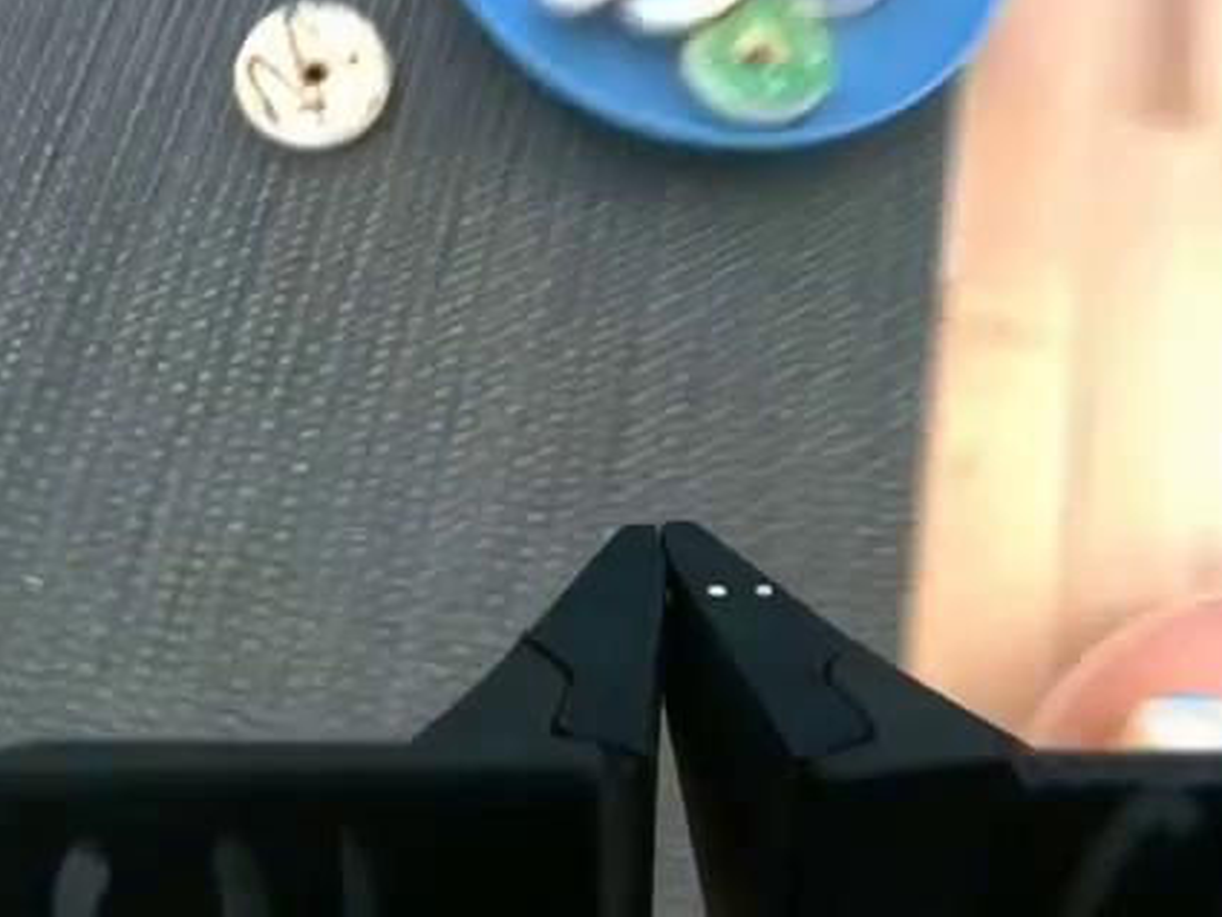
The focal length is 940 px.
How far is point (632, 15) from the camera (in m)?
0.291
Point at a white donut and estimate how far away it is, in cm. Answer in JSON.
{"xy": [315, 67], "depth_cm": 28.6}
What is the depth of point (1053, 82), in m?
0.321
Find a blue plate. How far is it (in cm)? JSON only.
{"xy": [909, 38], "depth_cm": 29.5}
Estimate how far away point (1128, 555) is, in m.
0.282
